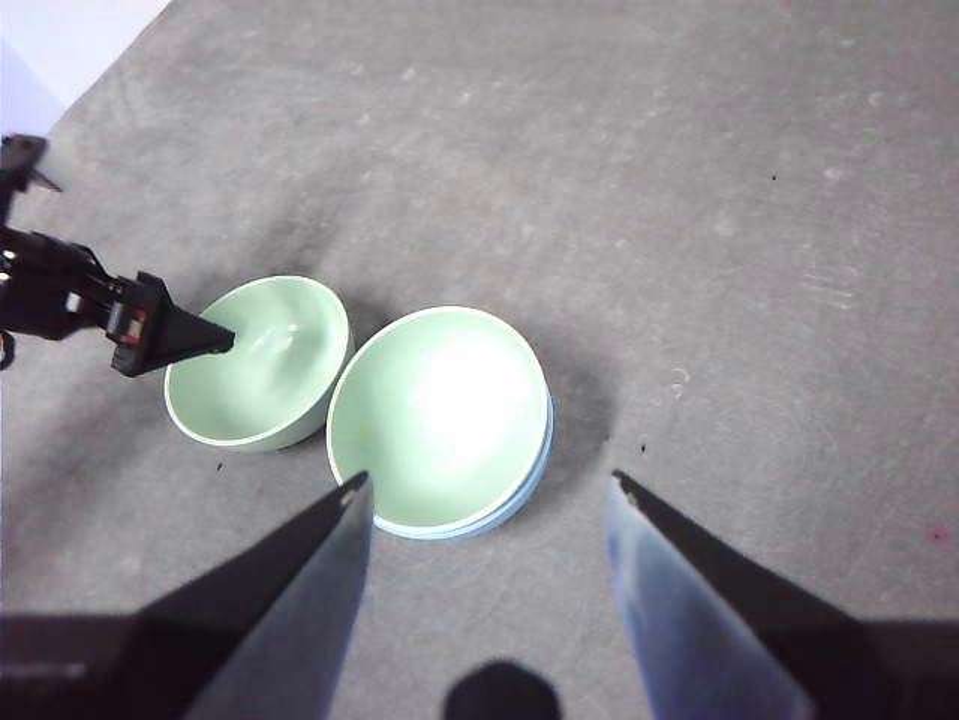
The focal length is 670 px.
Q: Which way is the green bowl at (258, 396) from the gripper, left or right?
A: Left
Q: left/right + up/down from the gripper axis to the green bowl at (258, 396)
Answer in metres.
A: Left: 0.171 m; down: 0.135 m
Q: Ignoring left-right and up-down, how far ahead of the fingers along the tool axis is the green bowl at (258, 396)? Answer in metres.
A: Approximately 0.340 m
